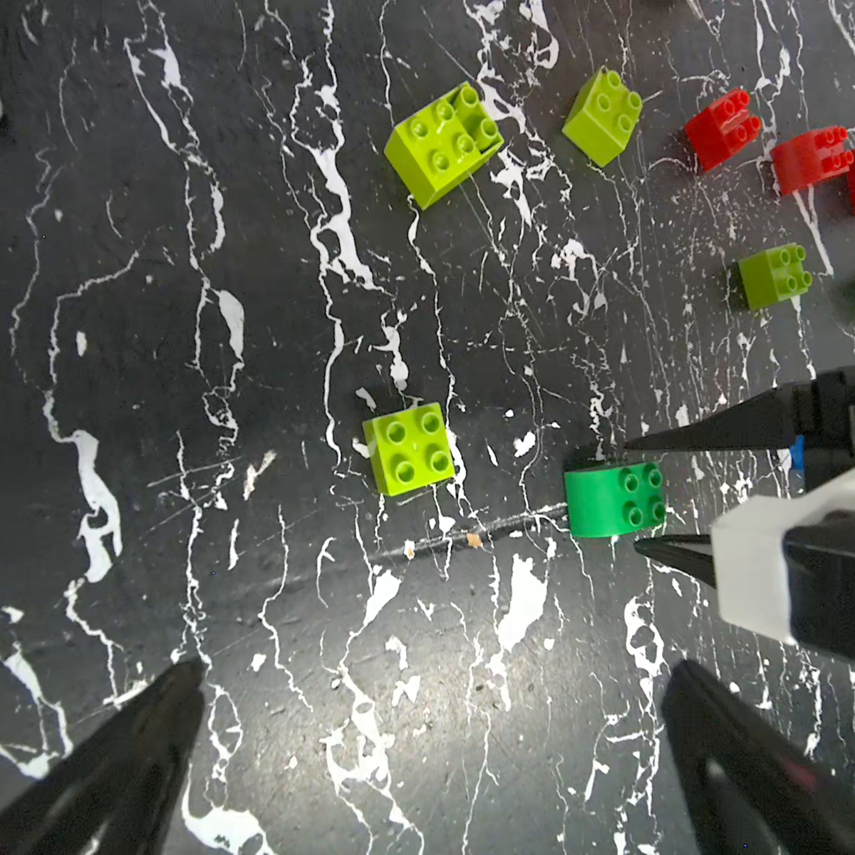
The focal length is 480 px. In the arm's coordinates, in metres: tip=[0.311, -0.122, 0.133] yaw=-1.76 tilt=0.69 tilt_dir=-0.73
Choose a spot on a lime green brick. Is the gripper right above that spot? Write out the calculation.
Lime green brick: at (602, 120)
Spot straight below the gripper: (328, 574)
Error right in the picture ≈ 0.138 m
Error up in the picture ≈ 0.218 m
Picture right, in the arm's axes = (cos(yaw), sin(yaw)) = (cos(-1.76), sin(-1.76)) = (-0.188, -0.982)
Picture up, in the arm's axes = (-sin(yaw), cos(yaw)) = (0.982, -0.188)
Move = error right * picture right + error up * picture up = 0.138 * (-0.188, -0.982) + 0.218 * (0.982, -0.188) = (0.188, -0.176) m
Target = tip + move = (0.311, -0.122) + (0.188, -0.176) = (0.499, -0.298) m
Length of the move = sqrt(0.188^2 + (-0.176)^2) = 0.258 m
Lined up (within 0.02 m)? 0.258 >= 0.02, so no
